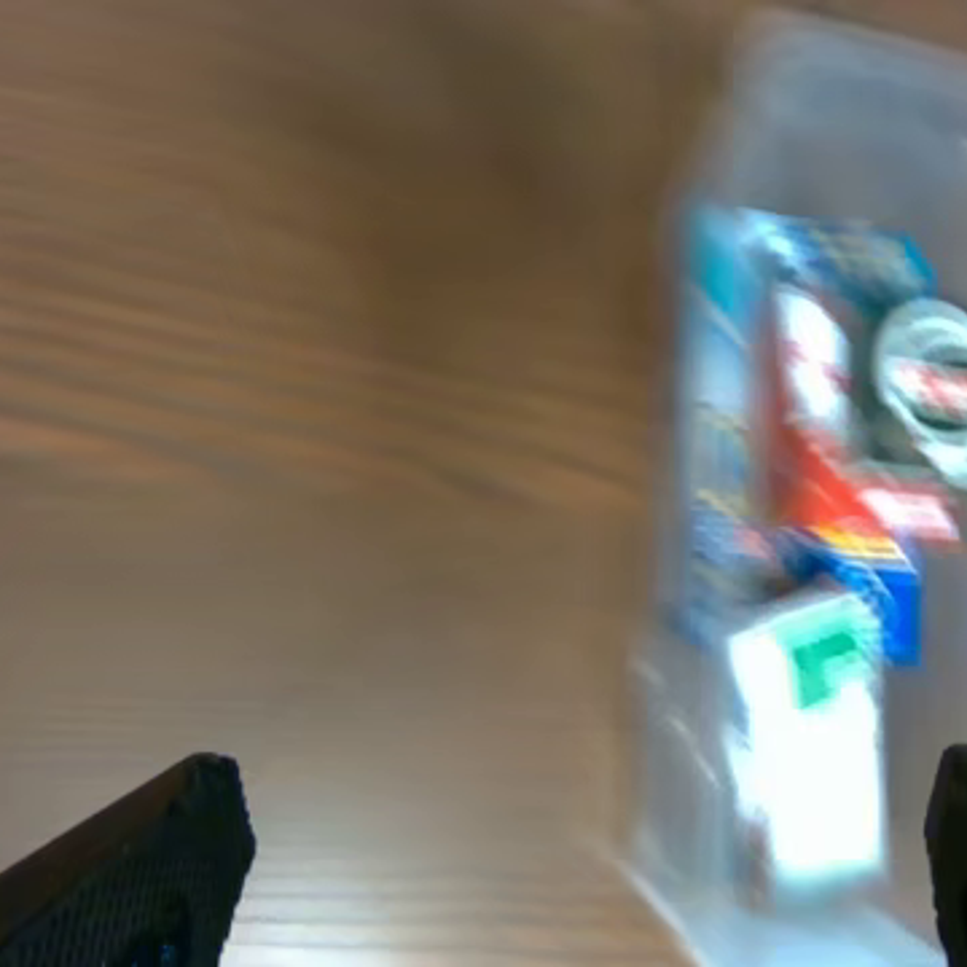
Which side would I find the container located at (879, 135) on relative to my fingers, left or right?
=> Right, judging by the image.
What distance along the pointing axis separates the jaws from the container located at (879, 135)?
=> 10.1in forward.
